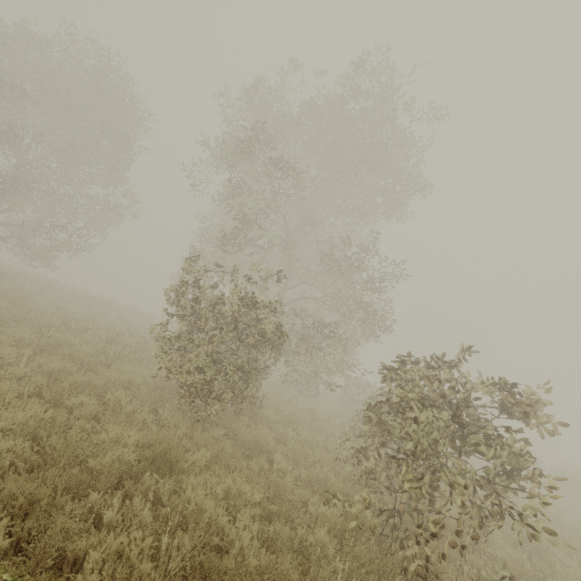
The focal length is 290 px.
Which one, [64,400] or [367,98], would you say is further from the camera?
[367,98]

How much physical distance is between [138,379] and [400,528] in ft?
22.9

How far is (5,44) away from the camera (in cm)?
1518

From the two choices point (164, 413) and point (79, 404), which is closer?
point (79, 404)

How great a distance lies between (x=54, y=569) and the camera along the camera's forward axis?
2814 millimetres

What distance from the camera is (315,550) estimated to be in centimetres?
393

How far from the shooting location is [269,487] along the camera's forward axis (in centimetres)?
524

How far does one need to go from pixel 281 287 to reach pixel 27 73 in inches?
762

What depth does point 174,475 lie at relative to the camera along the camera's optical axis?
4.45 metres

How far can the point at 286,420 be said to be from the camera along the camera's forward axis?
30.8ft

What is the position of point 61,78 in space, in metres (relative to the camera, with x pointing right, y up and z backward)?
(-13.20, 12.21, -16.73)

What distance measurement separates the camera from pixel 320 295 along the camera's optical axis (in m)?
26.1

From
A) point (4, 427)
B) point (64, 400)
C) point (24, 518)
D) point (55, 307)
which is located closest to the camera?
point (24, 518)

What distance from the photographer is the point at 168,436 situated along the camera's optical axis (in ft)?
15.0

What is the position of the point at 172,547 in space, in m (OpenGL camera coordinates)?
(-1.34, -2.93, -3.31)

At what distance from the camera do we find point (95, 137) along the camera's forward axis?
53.1 ft

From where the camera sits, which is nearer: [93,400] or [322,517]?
[322,517]

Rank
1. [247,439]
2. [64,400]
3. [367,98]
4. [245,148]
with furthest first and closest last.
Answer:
[367,98], [245,148], [247,439], [64,400]

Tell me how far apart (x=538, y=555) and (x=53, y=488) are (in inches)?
403

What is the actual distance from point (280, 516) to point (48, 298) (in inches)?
651

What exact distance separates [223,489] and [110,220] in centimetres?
2151
